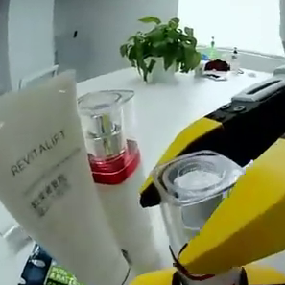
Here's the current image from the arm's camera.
camera-to-white REVITALIFT tube at (x=51, y=184) distance	8.7 centimetres
camera-to-potted plant at (x=161, y=45) distance	81.6 centimetres
camera-to-spot at (x=257, y=284) distance	6.1 centimetres
camera-to-spot at (x=72, y=270) distance	10.5 centimetres
camera-to-spot at (x=173, y=153) distance	8.7 centimetres
camera-to-spot at (x=41, y=214) distance	8.2 centimetres
